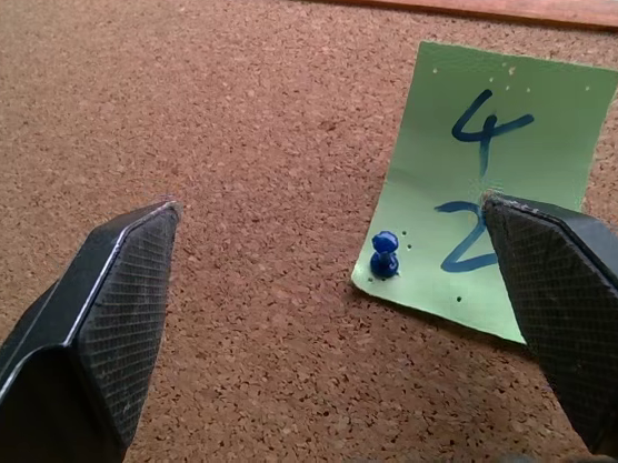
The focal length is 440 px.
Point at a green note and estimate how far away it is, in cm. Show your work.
Location: (540, 108)
Edge pixels: (442, 316), (521, 57)
Apparent span = √((521 - 442)² + (316 - 57)²) = 271 px
Physical span ≈ 7.3 cm
Depth = focal length × physical span / apparent span = 440 × 7.3 / 271 = 11.9 cm
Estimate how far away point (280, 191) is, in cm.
13.8
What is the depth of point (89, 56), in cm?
20.3
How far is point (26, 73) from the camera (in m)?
0.202
